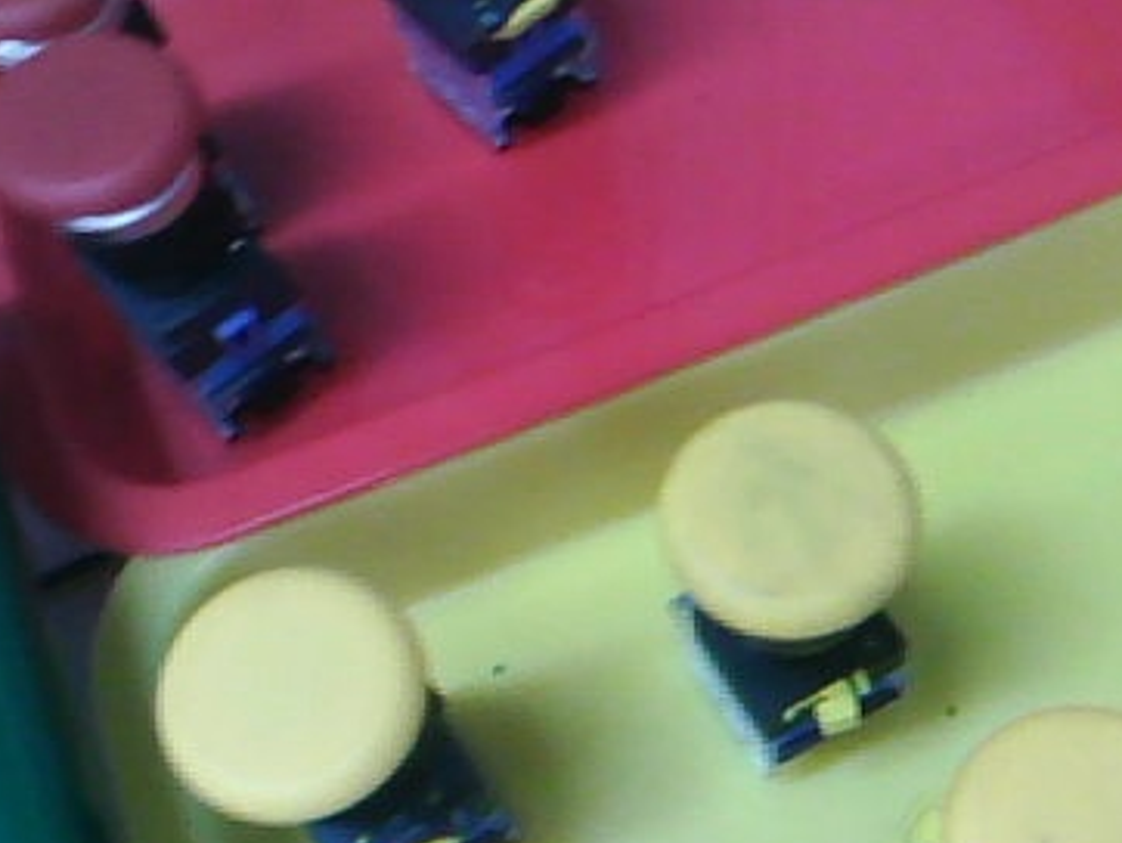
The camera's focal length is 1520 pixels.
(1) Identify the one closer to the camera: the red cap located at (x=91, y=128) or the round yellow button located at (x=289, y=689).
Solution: the round yellow button
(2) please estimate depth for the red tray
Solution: roughly 34.0 centimetres
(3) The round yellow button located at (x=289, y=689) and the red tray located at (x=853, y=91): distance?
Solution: roughly 20.3 centimetres
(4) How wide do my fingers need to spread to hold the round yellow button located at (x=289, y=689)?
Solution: roughly 3.7 centimetres
